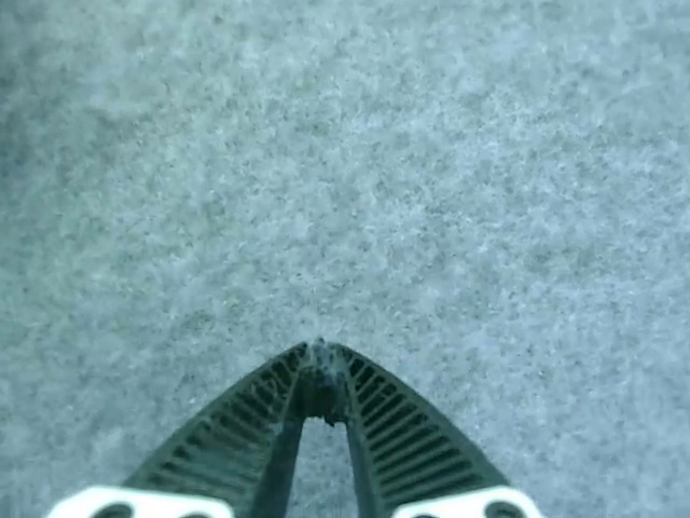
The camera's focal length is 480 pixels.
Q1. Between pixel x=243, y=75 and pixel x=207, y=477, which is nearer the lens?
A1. pixel x=207, y=477

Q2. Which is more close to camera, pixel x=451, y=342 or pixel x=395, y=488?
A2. pixel x=395, y=488

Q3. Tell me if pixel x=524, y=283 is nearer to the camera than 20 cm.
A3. yes

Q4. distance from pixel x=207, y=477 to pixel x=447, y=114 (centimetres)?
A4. 12

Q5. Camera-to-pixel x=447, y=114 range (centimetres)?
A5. 15

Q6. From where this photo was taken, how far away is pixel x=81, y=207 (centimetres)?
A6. 15

